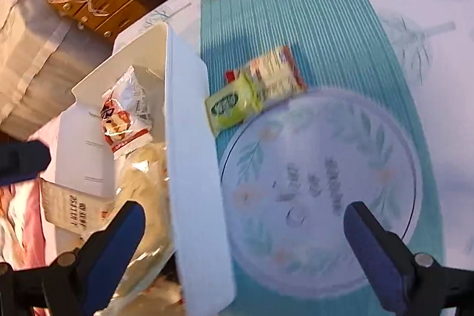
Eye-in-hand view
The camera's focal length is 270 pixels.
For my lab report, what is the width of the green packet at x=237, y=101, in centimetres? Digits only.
4.0
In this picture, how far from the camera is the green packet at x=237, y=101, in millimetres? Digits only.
270
